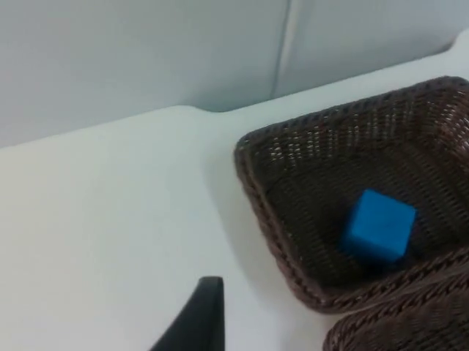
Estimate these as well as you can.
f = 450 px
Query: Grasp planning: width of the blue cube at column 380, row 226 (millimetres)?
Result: About 53 millimetres across.
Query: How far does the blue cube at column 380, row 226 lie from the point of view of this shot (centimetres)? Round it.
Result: I'd estimate 41 centimetres.
